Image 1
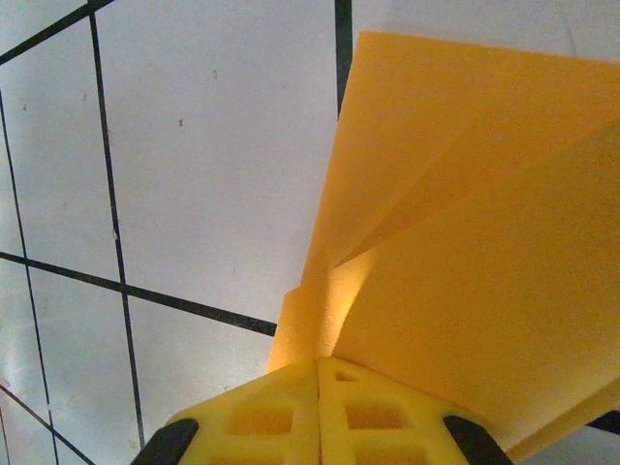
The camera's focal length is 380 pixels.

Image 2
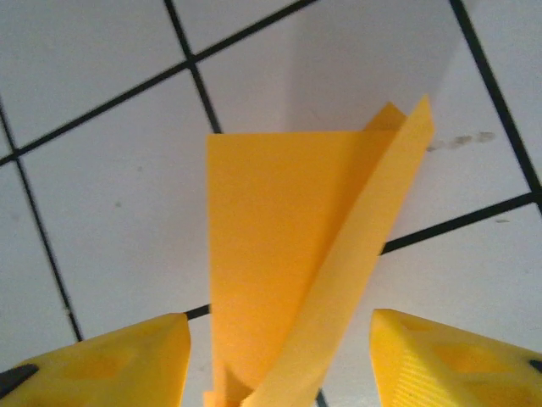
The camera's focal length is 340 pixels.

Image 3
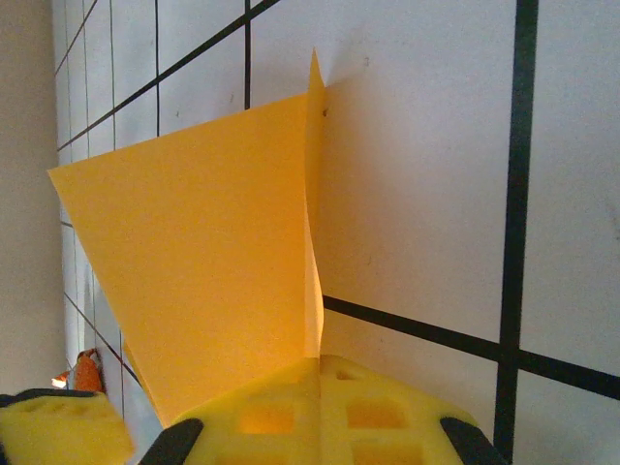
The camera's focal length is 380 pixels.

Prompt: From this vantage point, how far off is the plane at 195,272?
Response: 13.4 centimetres

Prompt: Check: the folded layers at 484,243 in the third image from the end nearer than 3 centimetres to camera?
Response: no

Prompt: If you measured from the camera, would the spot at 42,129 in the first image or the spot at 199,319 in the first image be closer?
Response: the spot at 199,319 in the first image

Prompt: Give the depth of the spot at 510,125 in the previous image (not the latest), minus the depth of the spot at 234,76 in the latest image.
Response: -3.7 centimetres

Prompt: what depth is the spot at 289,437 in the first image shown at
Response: 5.9 centimetres

